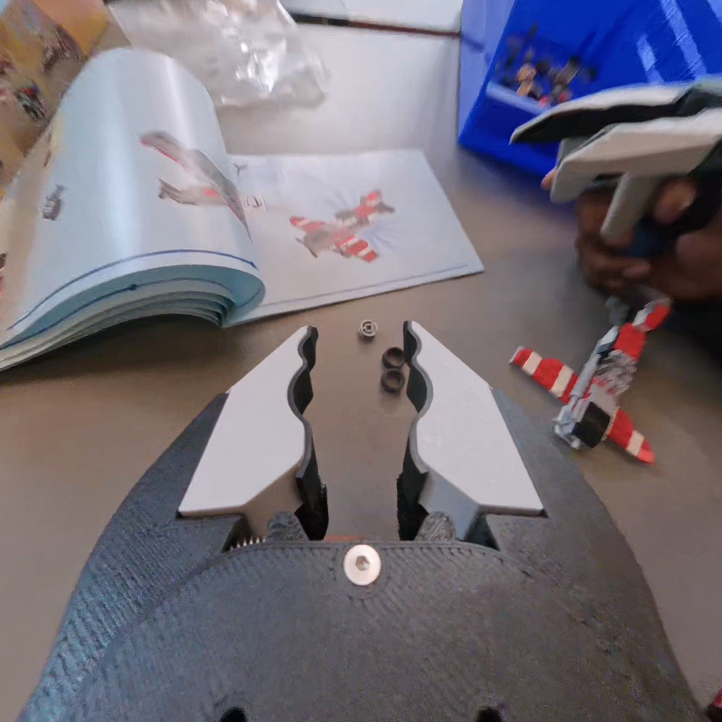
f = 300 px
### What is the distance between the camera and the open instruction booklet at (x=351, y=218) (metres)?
Roughly 0.224 metres from the viewpoint.

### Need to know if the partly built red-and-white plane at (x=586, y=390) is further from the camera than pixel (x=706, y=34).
No

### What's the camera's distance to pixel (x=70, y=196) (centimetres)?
The camera is 14.0 centimetres from pixel (x=70, y=196).

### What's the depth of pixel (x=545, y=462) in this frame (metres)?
0.072 metres from the camera.

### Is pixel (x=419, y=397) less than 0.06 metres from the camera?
No

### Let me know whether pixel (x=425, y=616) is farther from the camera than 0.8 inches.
Yes

